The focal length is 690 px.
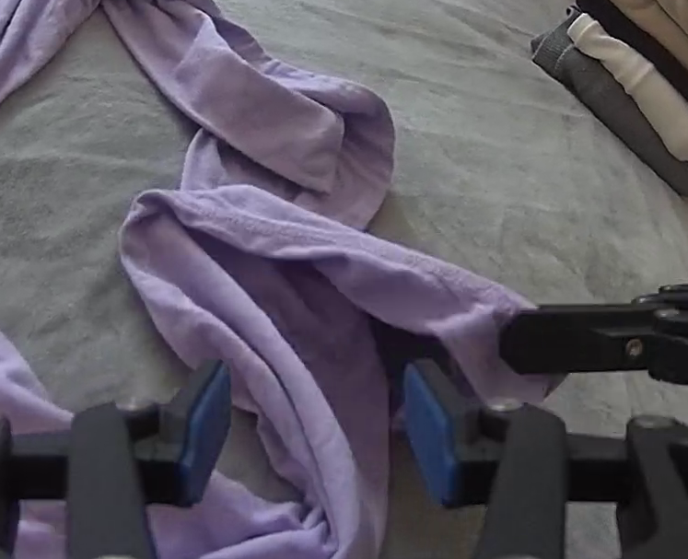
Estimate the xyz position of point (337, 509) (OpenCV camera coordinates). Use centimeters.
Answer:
(-0.1, 6.8, 19.4)

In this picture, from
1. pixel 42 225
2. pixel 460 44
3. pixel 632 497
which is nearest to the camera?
pixel 632 497

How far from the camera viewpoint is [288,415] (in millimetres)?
207

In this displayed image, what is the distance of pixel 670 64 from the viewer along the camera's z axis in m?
0.52

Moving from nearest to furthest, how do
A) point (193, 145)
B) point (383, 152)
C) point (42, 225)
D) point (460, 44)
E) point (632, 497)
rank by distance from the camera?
point (632, 497)
point (42, 225)
point (193, 145)
point (383, 152)
point (460, 44)

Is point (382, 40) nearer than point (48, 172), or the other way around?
point (48, 172)

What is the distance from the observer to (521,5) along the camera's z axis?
0.65 meters

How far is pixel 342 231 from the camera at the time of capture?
9.16 inches

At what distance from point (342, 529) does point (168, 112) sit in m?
0.20

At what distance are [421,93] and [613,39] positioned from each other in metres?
0.23

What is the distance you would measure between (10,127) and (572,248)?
0.30 metres

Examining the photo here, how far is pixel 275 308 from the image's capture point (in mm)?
233

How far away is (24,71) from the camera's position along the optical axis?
26.0 centimetres

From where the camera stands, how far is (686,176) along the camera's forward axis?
54.6 centimetres

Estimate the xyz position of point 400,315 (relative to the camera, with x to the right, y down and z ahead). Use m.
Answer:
(0.017, 0.011, 0.213)

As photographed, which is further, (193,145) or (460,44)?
(460,44)

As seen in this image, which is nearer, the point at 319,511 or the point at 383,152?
the point at 319,511

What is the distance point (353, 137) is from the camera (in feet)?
1.11

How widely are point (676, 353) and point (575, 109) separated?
0.44 m

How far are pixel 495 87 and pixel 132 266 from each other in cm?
35.4

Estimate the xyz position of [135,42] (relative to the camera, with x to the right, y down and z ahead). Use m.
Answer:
(-0.101, -0.113, 0.309)

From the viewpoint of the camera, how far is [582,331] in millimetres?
189

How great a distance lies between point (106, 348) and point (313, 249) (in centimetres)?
7.3
